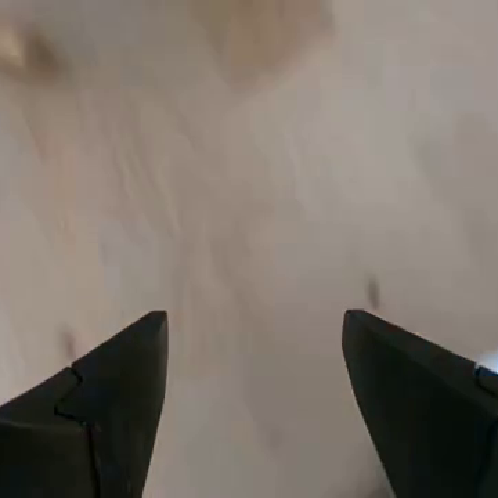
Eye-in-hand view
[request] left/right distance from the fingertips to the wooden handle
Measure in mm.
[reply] left by 112
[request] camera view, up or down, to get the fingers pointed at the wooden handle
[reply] up
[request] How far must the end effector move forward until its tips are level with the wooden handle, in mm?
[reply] 146
